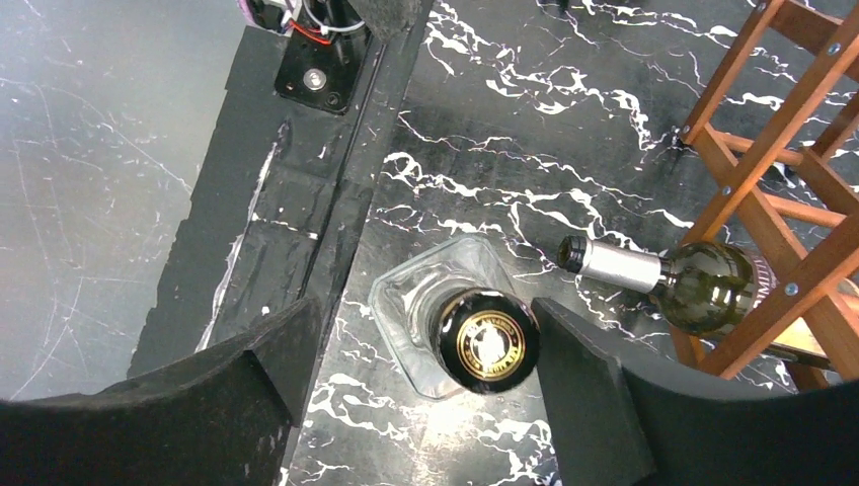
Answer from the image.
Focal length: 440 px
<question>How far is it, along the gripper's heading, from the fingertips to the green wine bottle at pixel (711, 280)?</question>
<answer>9.8 cm.</answer>
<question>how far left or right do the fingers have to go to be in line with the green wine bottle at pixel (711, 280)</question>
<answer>20.5 cm to the right.</answer>
